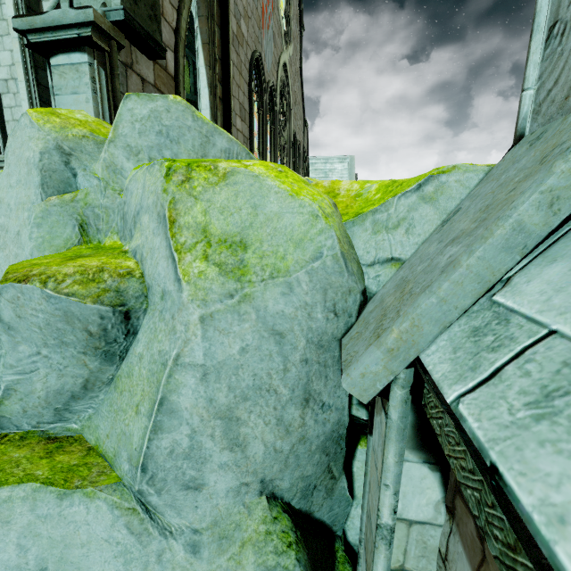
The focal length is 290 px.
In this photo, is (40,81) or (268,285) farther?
(40,81)

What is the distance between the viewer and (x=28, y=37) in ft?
12.1

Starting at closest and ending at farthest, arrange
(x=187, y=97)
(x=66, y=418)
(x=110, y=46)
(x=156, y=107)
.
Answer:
(x=66, y=418) < (x=156, y=107) < (x=110, y=46) < (x=187, y=97)

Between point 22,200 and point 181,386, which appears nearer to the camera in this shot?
point 181,386

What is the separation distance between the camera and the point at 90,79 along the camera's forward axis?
3779 millimetres

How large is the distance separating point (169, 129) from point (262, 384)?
3.30 m

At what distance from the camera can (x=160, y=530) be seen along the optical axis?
1.80 m

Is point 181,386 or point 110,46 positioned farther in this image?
point 110,46

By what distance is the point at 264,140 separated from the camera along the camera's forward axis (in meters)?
11.9

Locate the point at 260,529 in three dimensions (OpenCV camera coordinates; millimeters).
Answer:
(-175, 1677, 1962)

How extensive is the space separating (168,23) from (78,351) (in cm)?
598

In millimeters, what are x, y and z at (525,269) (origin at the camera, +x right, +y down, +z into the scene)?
(1054, -68, 1251)

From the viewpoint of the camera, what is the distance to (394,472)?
1629mm

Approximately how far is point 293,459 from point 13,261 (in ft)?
13.0

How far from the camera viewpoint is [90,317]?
1.91 metres

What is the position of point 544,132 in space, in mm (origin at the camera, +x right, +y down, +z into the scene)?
(1406, -830, 1549)

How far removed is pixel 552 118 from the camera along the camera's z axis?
1.56 metres

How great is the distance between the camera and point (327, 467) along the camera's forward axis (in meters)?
2.42

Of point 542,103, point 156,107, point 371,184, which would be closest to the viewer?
point 542,103

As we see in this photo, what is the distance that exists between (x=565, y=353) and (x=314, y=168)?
40232mm

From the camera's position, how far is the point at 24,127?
131 inches

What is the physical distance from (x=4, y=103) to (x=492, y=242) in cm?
1448

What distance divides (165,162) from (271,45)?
13955 mm
